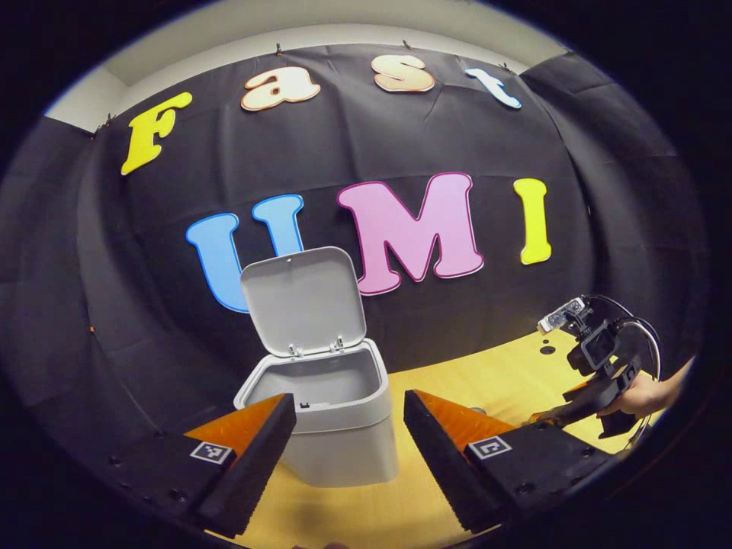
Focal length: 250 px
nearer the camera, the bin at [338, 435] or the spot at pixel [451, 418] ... the spot at pixel [451, 418]
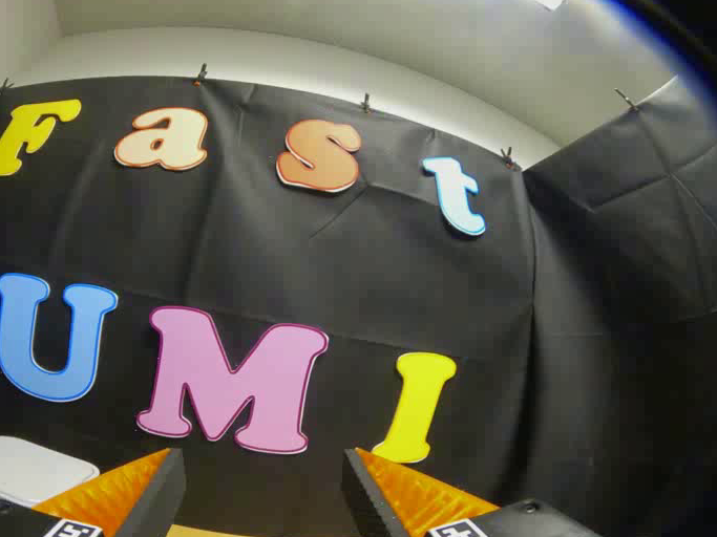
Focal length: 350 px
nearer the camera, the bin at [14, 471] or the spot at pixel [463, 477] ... the bin at [14, 471]
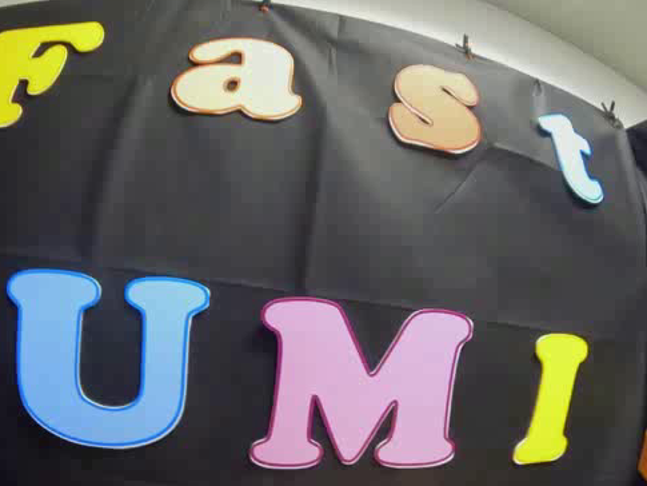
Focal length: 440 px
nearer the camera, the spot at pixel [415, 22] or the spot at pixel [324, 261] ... the spot at pixel [324, 261]
